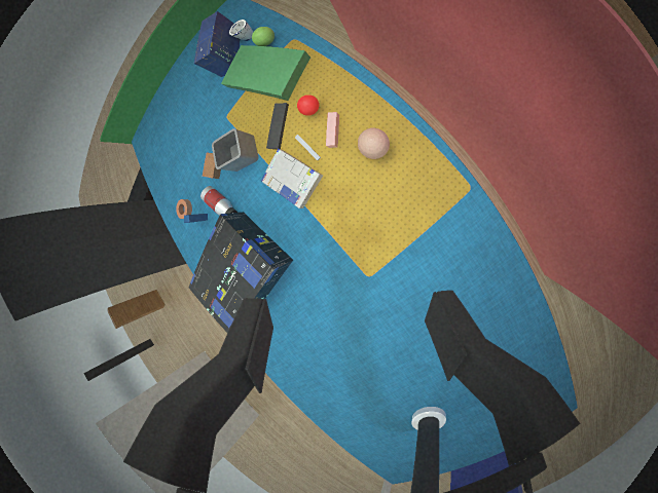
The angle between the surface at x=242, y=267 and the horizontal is 0 deg.
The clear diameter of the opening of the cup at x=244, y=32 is 4.5 cm.
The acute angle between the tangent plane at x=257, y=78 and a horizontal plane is 0 deg.
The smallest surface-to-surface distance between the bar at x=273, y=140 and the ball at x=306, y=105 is 3.8 cm.
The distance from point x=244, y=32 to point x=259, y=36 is 8.0 cm.
